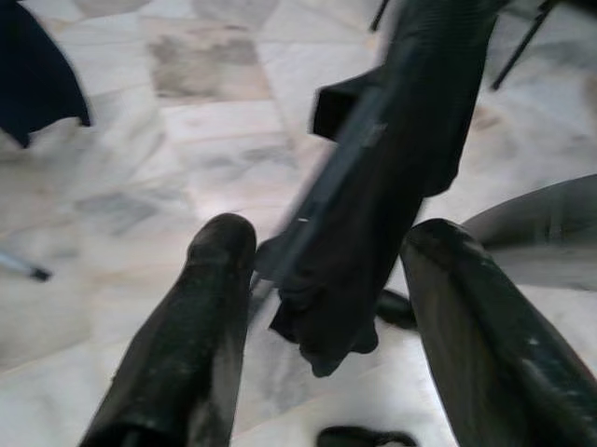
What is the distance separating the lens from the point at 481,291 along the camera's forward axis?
6.8 centimetres

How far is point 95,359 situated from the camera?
2.501 ft

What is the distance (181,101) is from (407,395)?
90.1 centimetres

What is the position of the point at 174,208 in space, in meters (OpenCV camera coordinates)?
(-0.307, -0.040, 0.896)

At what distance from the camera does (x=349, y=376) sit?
754 mm

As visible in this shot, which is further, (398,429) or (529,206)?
(398,429)

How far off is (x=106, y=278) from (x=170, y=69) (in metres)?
0.609

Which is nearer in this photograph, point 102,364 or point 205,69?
point 102,364

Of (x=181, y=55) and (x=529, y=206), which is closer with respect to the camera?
(x=529, y=206)

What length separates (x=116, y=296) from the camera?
0.817 meters

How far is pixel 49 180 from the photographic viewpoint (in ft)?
2.984

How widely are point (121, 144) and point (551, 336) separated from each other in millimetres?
1050

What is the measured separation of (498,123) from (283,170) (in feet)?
2.033

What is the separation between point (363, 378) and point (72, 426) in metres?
0.559

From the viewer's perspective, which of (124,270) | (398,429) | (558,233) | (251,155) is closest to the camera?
(558,233)

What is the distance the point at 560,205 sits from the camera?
11.78 inches

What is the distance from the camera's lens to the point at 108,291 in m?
0.821

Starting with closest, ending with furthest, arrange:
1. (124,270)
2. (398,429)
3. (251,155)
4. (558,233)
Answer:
(558,233) → (398,429) → (124,270) → (251,155)

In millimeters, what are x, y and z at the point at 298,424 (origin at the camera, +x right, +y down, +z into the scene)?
(-12, 378, 715)

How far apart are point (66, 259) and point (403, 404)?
2.572 ft

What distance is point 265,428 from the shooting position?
70.9cm

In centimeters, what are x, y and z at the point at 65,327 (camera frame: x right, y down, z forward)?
(-50.2, 21.6, 79.0)

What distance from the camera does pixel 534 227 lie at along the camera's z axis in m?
0.318
